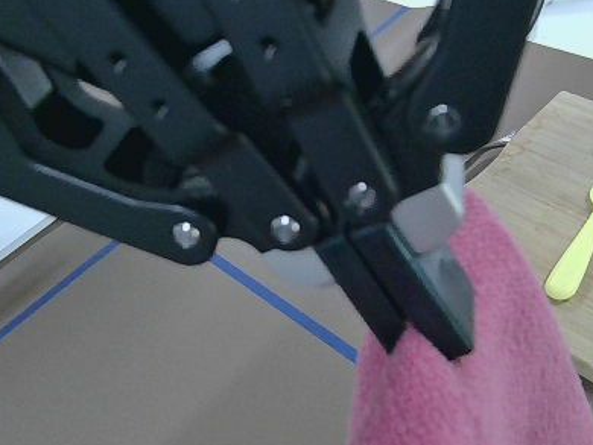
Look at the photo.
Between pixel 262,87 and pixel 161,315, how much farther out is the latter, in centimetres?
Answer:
49 cm
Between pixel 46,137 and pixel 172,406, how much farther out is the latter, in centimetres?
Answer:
39 cm
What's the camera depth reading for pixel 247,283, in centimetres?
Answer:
60 cm
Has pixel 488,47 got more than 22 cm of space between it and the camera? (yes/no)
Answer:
No
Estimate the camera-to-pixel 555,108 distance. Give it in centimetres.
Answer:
64 cm
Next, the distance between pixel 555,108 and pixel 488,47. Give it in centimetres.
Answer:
58 cm
